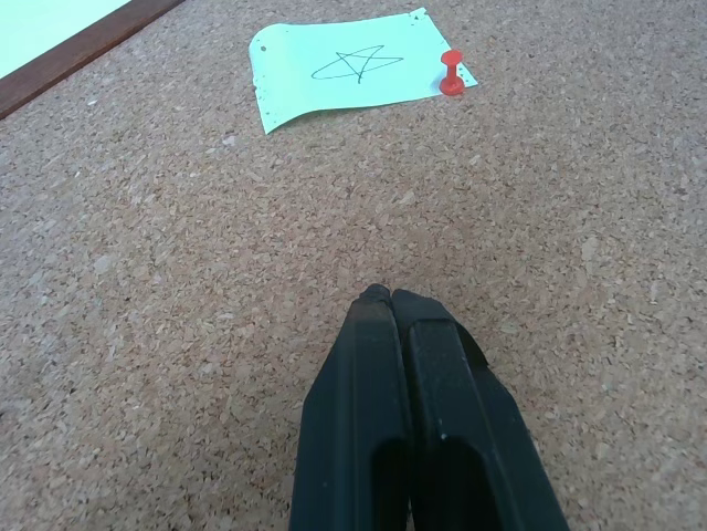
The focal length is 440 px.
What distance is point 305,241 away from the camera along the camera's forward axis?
0.392ft

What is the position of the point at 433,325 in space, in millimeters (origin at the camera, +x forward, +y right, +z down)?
(80, 15, 11)

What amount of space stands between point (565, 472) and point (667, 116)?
0.391 feet

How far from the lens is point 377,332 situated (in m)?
0.078

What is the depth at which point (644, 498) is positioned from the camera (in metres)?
0.084

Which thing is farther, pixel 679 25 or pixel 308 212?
pixel 679 25

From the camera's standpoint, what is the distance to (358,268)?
114mm

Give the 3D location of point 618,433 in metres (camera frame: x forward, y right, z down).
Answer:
(0.090, 0.056, 0.035)

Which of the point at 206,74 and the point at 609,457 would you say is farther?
the point at 206,74

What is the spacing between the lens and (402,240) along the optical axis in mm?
118

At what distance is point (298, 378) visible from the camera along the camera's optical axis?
10.0 cm

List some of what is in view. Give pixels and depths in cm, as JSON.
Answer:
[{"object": "red-pinned pale green square note", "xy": [348, 75], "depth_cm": 15.5}]

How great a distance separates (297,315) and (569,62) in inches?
5.27

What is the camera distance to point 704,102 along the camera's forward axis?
0.461ft

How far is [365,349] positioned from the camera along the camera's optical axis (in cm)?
7.2

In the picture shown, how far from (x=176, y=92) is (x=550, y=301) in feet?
0.468

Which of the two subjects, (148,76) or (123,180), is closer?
(123,180)

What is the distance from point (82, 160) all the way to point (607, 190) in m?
0.162
